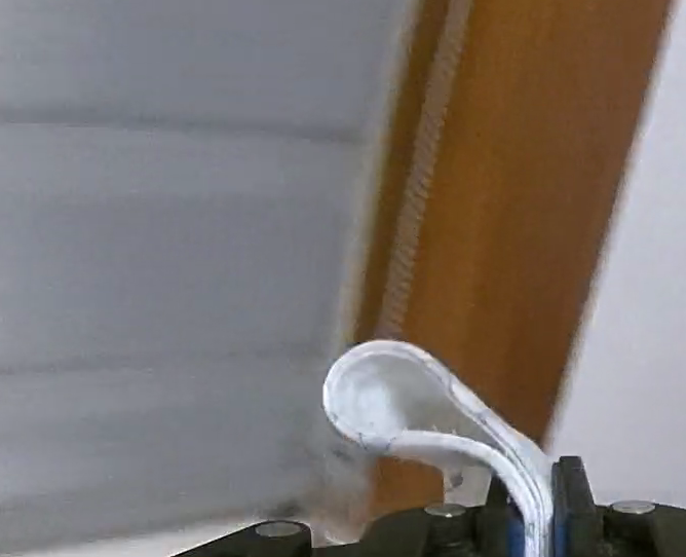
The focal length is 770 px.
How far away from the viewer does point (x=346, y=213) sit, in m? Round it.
Approx. 0.41 m
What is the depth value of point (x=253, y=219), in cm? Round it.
Approx. 39 cm
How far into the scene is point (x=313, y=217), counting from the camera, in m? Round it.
Approx. 0.40 m
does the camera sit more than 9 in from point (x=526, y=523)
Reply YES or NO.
NO
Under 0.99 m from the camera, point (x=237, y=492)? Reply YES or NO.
YES
